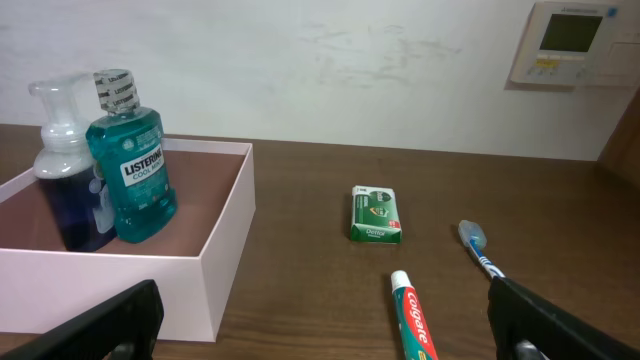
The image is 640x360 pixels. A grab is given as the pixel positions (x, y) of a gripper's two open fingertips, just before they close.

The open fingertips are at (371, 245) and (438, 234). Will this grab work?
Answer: No

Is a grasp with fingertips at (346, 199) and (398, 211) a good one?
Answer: Yes

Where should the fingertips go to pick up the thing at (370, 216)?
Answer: [[342, 215], [402, 222]]

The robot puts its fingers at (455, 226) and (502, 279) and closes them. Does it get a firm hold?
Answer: Yes

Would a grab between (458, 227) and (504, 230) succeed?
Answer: No

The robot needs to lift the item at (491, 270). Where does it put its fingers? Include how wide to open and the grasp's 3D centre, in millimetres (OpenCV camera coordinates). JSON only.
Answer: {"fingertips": [[454, 245], [497, 247]], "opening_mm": 53, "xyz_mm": [186, 80, 377]}

